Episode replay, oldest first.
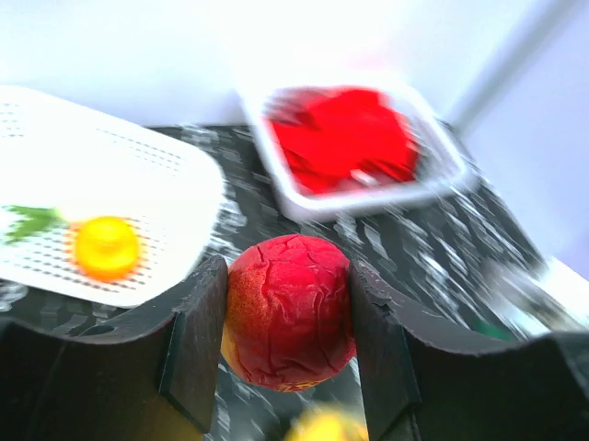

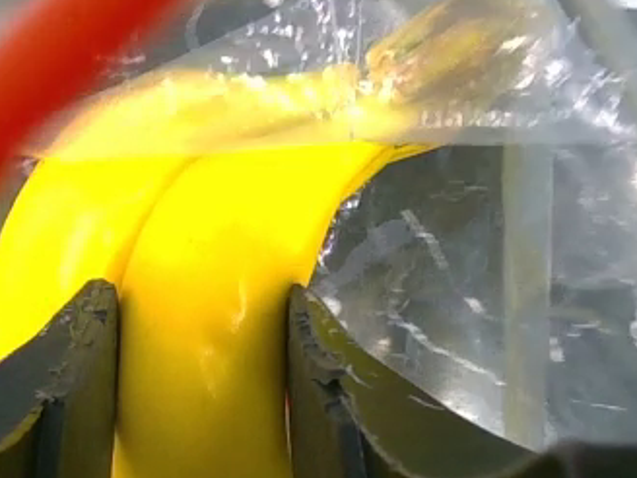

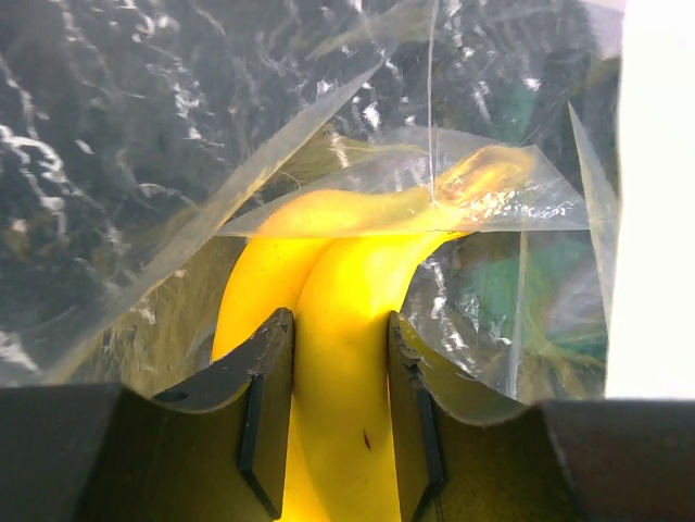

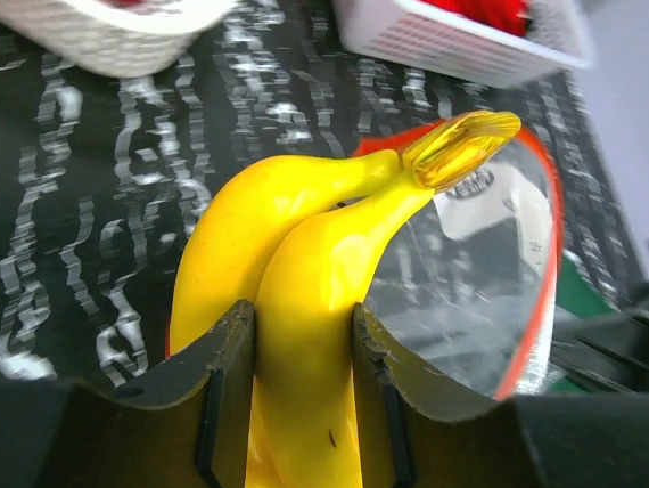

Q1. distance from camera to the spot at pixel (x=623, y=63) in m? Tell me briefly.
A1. It's 0.75 metres away.

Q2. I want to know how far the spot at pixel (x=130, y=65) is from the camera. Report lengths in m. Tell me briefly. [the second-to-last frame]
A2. The depth is 0.28 metres.

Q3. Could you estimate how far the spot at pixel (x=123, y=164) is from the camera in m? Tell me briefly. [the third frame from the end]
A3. I'd estimate 0.15 metres.

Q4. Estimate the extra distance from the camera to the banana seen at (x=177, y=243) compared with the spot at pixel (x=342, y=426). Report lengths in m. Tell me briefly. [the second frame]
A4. Depth difference is 0.06 metres.

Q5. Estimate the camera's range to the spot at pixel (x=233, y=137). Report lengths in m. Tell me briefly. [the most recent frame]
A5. It's about 0.38 metres away.

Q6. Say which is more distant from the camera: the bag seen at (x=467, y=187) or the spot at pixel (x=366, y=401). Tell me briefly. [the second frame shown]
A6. The more distant is the bag seen at (x=467, y=187).

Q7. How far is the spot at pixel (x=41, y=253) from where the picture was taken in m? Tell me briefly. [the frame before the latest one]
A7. It's roughly 0.24 metres from the lens.

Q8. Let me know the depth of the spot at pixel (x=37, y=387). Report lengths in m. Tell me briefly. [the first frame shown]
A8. Depth: 0.04 metres.

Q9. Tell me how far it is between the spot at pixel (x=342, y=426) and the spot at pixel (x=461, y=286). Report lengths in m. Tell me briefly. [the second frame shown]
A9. Just about 0.19 metres.

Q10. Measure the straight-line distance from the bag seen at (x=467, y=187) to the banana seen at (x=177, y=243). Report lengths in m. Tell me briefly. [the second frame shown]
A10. About 0.16 metres, straight-line.

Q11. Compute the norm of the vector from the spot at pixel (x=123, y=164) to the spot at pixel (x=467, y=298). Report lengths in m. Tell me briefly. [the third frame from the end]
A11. They're about 0.16 metres apart.

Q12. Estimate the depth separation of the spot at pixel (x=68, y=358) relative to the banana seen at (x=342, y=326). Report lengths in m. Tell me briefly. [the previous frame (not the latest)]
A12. Around 0.10 metres deeper.

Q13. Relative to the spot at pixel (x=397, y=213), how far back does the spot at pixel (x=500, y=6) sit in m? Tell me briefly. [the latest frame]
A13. 0.37 metres, approximately.

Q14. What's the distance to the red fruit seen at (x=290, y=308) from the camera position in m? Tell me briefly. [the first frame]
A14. Roughly 0.13 metres from the viewpoint.

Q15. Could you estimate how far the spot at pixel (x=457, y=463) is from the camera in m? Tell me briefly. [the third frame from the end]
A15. 0.07 metres, roughly.

